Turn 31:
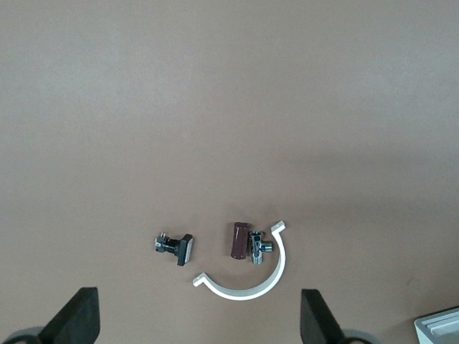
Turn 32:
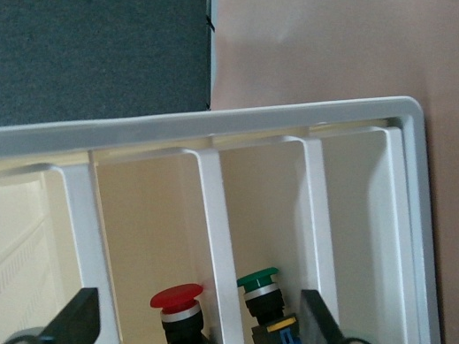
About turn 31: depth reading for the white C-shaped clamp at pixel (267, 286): 62.0 cm
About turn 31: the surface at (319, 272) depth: 63.7 cm
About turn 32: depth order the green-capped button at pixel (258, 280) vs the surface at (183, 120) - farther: The green-capped button at pixel (258, 280)
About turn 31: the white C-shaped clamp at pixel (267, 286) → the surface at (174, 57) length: 43.3 cm
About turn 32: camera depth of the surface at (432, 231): 24.3 cm
